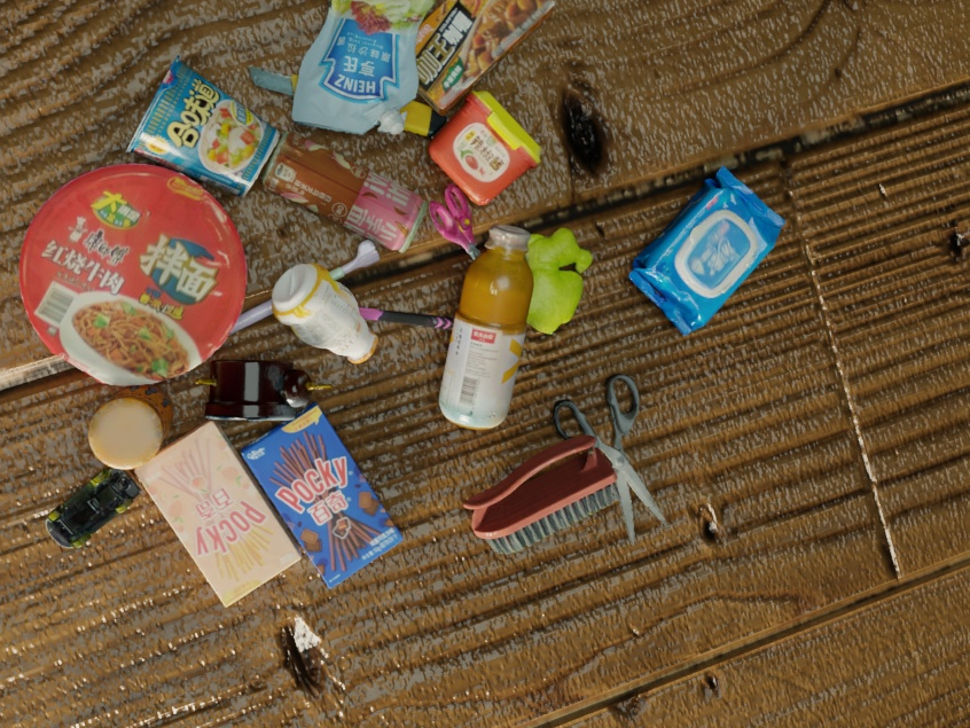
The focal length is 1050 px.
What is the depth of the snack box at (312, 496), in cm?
99.6
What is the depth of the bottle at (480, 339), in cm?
97.8
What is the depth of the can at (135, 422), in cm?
90.5
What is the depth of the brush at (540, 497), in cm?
101.2
